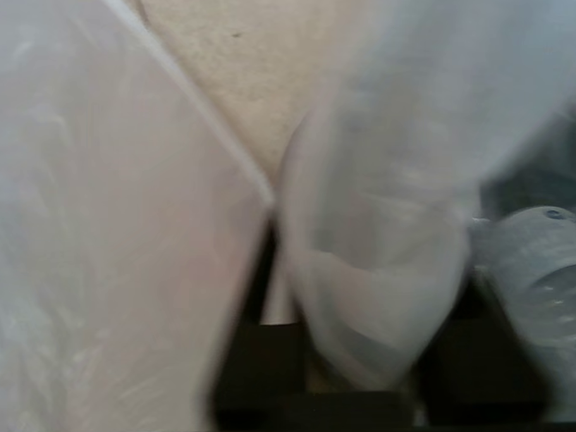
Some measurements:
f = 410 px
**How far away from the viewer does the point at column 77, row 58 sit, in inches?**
10.8 inches, roughly.

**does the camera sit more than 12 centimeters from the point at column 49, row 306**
Yep

